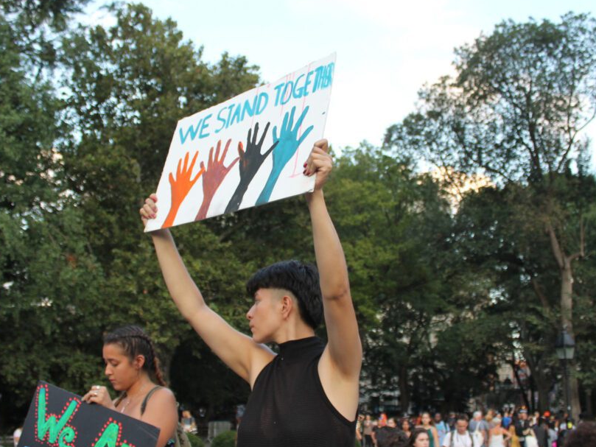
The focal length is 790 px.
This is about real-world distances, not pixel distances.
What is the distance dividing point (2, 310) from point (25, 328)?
2.97m

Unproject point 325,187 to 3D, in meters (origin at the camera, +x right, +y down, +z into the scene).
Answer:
(1.11, -1.43, 31.08)

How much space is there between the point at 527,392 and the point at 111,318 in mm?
49257

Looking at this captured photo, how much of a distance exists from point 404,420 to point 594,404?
31146mm

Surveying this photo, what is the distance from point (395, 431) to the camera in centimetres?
620

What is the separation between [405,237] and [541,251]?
7826mm

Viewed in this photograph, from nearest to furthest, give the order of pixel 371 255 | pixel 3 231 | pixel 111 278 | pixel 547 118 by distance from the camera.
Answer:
pixel 3 231 < pixel 111 278 < pixel 547 118 < pixel 371 255

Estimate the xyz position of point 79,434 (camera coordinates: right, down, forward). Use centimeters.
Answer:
(-90, 87, 325)

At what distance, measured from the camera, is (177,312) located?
24.1 metres

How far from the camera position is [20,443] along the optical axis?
3.48 metres

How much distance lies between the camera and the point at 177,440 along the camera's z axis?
3.55 meters

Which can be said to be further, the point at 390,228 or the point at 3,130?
the point at 390,228

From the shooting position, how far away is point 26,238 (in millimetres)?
20655

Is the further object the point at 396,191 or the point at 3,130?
the point at 396,191

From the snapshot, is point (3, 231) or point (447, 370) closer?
point (3, 231)

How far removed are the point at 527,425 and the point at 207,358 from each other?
1711cm

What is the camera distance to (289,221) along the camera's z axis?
29140 mm

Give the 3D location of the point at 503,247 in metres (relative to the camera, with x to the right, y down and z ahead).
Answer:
(8.70, 1.03, 33.33)

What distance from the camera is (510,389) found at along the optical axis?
55910 mm

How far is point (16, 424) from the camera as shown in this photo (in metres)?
33.9

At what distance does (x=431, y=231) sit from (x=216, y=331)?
30795mm

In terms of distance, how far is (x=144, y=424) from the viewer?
300 centimetres

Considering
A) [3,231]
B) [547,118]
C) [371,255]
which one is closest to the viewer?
[3,231]
